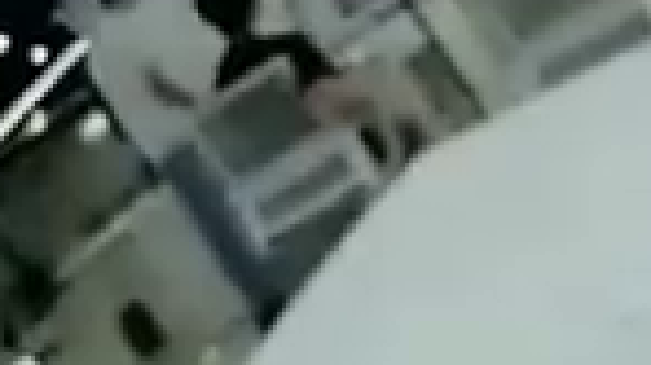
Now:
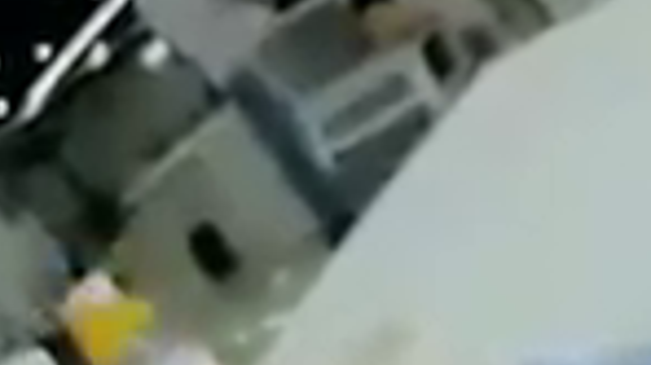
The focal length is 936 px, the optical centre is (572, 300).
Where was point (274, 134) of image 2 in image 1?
[207, 215]
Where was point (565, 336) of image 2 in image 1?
out of view
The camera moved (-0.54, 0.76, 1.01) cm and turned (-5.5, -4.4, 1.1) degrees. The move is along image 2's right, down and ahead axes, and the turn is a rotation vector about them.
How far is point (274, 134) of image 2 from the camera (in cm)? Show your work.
In image 1: (207, 215)
Lens distortion: too large to triangulate
Estimated depth ≈ 364.3 cm
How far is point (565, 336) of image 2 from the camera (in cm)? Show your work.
In image 1: out of view, so can't triangulate
Estimated depth ≈ 48.3 cm
